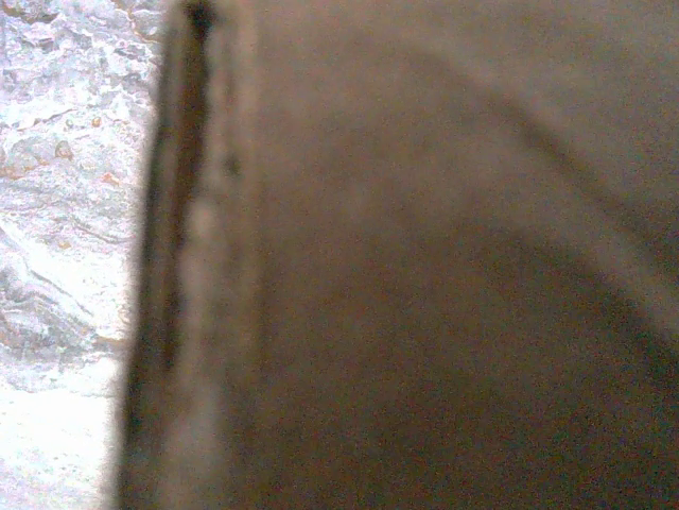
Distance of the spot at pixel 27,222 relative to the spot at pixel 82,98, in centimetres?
10.8 centimetres.

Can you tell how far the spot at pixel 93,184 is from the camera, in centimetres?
32.9 centimetres.

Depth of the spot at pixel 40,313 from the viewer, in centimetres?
32.4 centimetres.

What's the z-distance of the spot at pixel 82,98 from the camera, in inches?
13.0 inches.

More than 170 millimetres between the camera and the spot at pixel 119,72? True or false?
True.

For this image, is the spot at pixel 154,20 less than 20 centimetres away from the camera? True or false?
False.

